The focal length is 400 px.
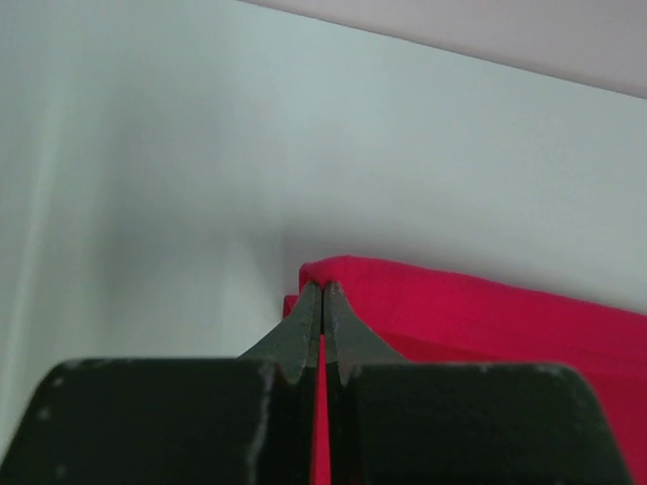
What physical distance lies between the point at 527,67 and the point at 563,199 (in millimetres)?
98

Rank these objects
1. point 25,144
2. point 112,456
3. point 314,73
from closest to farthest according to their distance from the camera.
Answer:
point 112,456, point 25,144, point 314,73

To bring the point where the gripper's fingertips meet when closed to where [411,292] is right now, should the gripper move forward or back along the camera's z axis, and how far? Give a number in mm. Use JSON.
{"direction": "forward", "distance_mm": 65}

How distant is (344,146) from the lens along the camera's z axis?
22.9 centimetres

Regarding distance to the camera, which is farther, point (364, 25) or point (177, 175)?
point (364, 25)

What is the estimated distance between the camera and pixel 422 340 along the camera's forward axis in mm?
220

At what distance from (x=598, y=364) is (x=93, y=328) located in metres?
0.297

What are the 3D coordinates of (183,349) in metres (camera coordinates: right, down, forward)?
(-0.069, 0.053, 0.193)

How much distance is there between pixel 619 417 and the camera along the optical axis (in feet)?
0.823

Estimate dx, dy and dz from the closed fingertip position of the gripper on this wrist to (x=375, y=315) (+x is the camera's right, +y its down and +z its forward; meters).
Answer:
(0.029, 0.021, 0.059)

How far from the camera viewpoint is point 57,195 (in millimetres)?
182

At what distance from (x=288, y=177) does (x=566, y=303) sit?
0.630 ft

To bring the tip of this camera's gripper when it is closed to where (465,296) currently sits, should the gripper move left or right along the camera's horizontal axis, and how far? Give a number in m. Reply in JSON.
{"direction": "right", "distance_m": 0.083}

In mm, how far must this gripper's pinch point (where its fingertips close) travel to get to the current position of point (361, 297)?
58

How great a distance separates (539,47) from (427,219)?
0.141m

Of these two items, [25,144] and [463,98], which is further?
[463,98]

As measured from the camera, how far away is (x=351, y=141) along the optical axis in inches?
9.09

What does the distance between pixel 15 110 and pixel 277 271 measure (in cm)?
14.0

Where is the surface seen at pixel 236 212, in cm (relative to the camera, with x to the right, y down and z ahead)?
(-4.6, -1.5, 20.8)

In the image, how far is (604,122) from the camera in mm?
299

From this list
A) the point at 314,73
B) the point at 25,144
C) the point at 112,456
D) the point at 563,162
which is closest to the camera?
the point at 112,456

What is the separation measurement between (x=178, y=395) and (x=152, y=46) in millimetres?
216

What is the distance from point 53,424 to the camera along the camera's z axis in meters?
0.032

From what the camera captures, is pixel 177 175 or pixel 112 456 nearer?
pixel 112 456

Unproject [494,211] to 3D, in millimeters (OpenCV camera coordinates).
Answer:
(111, -19, 258)

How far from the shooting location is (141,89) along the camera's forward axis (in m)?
0.197

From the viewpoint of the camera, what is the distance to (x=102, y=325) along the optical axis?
183 mm
